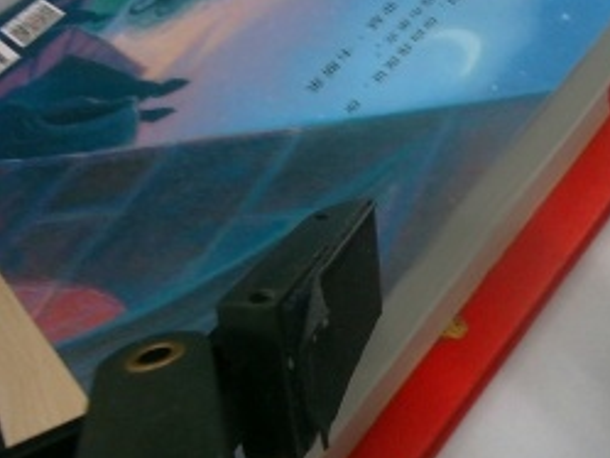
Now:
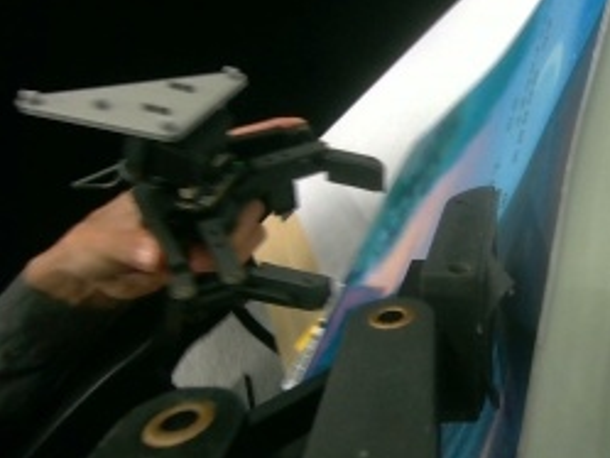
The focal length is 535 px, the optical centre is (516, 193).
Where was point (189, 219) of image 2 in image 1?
out of view
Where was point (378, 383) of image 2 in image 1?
on the gripper
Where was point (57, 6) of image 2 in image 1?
out of view
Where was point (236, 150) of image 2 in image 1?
out of view
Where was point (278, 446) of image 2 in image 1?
on the gripper
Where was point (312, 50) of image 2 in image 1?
out of view
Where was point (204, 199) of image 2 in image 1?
out of view
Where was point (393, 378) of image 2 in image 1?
on the gripper
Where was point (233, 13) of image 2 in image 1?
out of view
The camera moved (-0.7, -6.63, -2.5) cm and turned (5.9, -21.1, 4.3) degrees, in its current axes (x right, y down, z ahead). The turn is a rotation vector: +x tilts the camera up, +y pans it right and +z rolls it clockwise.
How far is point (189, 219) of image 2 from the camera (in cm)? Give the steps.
Match in image 1: out of view, so can't triangulate
Depth ≈ 28.3 cm
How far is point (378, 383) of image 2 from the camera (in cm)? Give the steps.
Match in image 1: it moves with the camera, so can't triangulate
Depth ≈ 5.7 cm
